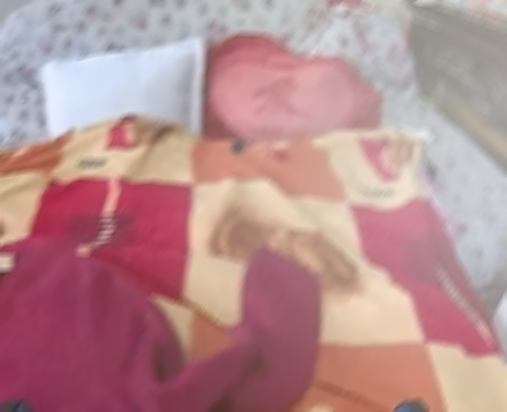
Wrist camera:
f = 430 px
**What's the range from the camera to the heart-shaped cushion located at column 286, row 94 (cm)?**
The camera is 96.2 cm from the heart-shaped cushion located at column 286, row 94.

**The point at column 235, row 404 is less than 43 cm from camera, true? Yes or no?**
yes

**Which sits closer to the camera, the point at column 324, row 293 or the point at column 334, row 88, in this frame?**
Looks like the point at column 324, row 293.

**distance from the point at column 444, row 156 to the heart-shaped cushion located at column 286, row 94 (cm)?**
38.1 cm

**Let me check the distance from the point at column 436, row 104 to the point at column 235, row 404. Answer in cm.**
Around 127.1 cm, point to point.

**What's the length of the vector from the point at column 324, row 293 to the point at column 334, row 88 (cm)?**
62.5 cm or so.

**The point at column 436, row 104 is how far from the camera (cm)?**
I'd say 131.3 cm.

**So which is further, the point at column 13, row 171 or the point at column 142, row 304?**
The point at column 13, row 171 sits farther back.

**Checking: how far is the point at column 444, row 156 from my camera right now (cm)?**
Depth: 88.5 cm.

